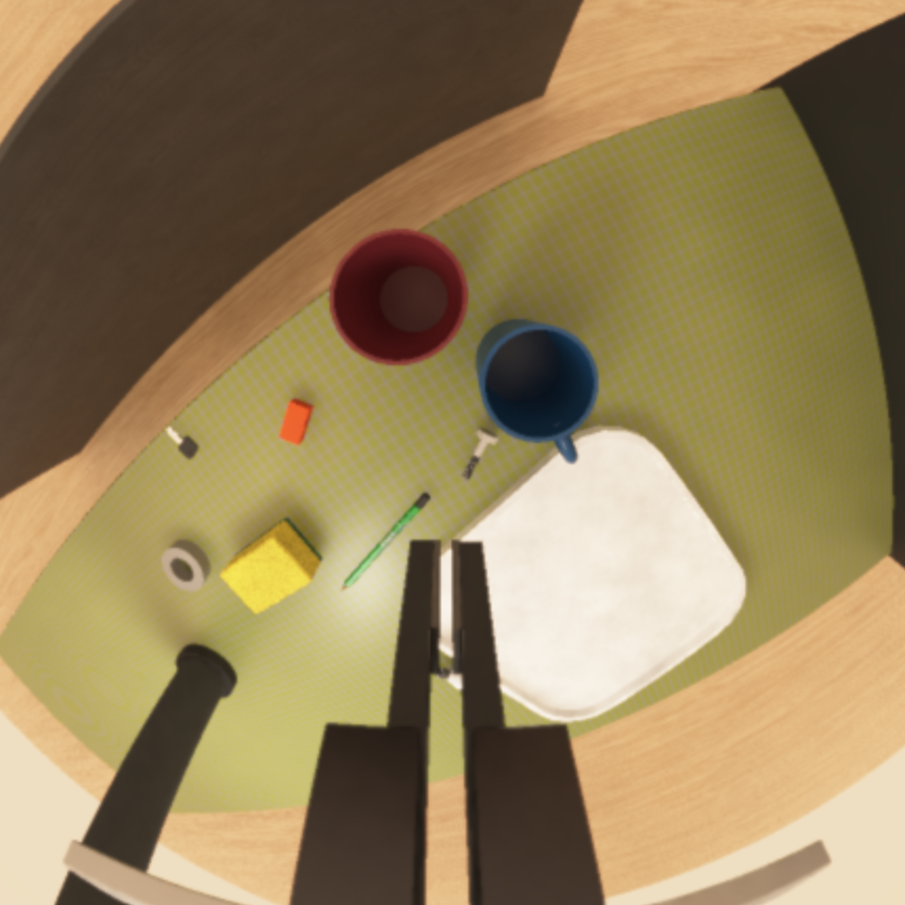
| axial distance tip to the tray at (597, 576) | 0.233 metres |
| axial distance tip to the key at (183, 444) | 0.251 metres |
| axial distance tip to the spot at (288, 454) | 0.250 metres |
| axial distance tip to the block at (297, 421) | 0.236 metres |
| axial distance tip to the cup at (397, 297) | 0.246 metres |
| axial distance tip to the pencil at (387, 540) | 0.237 metres |
